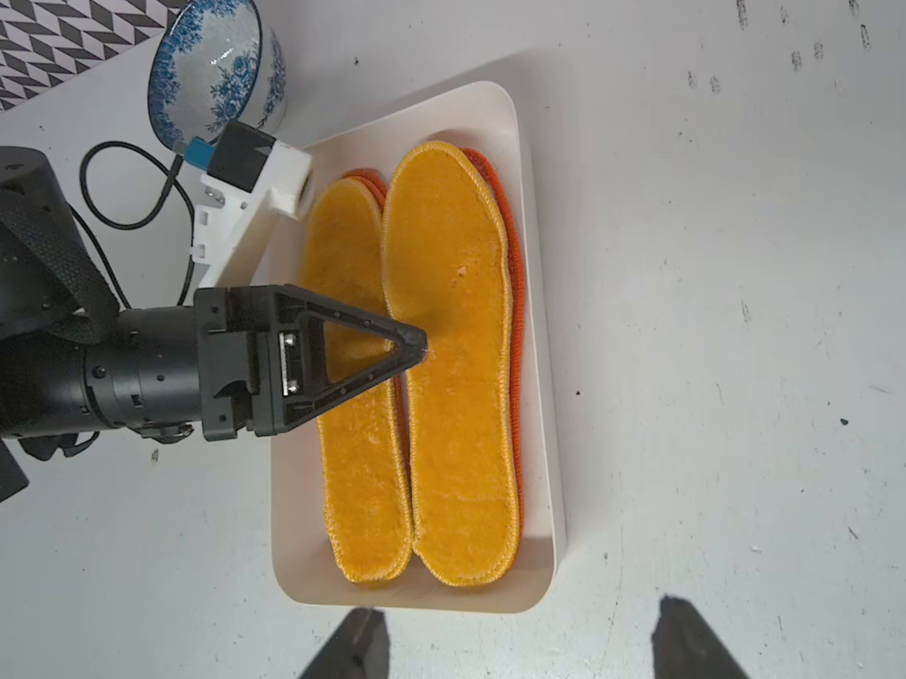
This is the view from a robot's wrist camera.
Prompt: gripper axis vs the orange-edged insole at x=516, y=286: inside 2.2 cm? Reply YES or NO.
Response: NO

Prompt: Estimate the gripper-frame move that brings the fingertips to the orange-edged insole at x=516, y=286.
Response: right 1.9 cm / down 3.4 cm / forward 22.3 cm

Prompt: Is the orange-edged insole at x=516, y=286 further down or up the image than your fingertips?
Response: up

